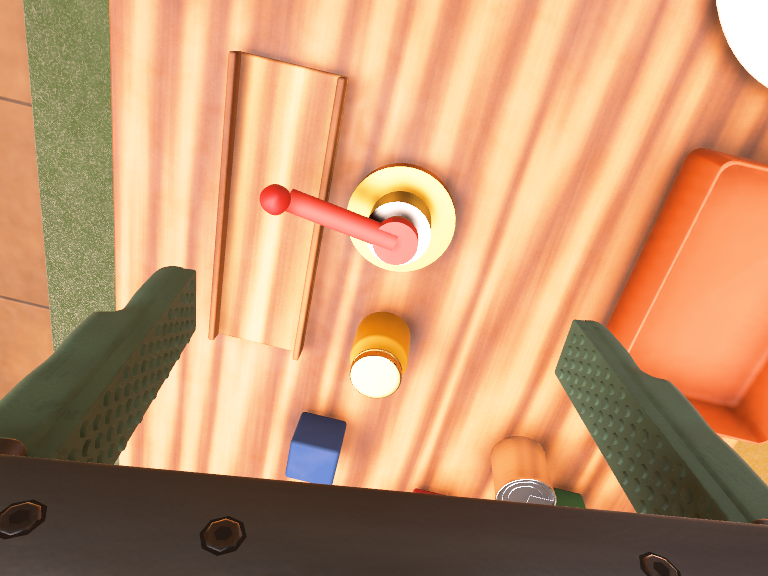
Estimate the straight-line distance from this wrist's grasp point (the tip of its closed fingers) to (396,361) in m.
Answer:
0.28

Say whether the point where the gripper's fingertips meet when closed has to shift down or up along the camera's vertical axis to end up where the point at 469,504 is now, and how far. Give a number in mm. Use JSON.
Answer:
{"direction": "down", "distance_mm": 17}

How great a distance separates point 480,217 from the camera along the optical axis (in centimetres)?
43.7

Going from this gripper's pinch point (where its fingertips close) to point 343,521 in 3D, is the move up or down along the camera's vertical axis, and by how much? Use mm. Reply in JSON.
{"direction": "down", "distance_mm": 16}

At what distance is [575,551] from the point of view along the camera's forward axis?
60mm

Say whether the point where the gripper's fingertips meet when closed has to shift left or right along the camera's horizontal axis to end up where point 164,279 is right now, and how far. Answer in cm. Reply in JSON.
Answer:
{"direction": "left", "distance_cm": 5.8}

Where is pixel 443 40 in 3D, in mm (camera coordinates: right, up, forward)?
(45, 186, 382)

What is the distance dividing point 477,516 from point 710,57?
0.43 m

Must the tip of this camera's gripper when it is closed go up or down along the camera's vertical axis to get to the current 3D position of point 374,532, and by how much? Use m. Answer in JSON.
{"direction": "down", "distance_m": 0.017}

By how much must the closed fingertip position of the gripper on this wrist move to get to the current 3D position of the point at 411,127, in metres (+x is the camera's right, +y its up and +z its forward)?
(0.022, 0.141, 0.259)

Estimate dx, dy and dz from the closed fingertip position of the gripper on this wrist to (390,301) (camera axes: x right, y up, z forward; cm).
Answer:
(0.5, -0.2, 32.7)

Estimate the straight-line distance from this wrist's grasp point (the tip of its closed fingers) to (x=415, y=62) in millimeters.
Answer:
302

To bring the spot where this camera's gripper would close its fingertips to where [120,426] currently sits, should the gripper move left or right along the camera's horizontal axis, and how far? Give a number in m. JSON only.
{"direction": "left", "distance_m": 0.053}

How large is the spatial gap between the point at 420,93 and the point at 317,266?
0.578 ft

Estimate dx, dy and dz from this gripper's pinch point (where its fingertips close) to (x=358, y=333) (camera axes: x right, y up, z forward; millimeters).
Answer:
(-24, -31, 311)

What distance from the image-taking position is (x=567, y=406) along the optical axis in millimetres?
510

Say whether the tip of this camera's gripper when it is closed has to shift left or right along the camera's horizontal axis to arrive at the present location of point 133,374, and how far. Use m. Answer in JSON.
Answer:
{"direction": "left", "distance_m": 0.052}

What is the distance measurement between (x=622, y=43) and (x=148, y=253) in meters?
0.44

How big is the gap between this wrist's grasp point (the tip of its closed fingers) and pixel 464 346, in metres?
0.35

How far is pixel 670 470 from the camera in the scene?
10.4 cm
